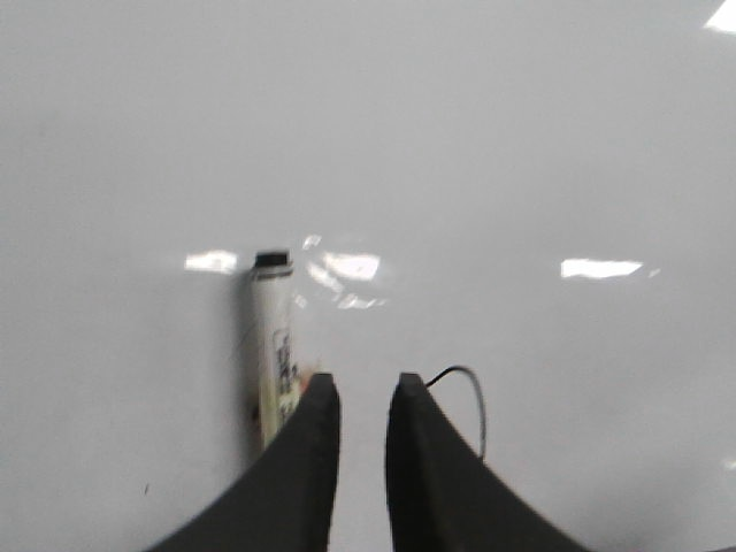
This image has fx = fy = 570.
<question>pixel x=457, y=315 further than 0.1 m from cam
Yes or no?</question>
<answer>Yes</answer>
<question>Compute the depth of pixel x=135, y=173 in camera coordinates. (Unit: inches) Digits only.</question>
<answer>8.0</answer>
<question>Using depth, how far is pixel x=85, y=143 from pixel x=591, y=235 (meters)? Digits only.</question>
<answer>0.219</answer>
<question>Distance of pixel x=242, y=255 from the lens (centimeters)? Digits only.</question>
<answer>21.7</answer>
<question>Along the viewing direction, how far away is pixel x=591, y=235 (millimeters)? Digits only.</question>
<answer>271</answer>
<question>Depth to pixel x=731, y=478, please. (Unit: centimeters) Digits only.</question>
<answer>32.3</answer>
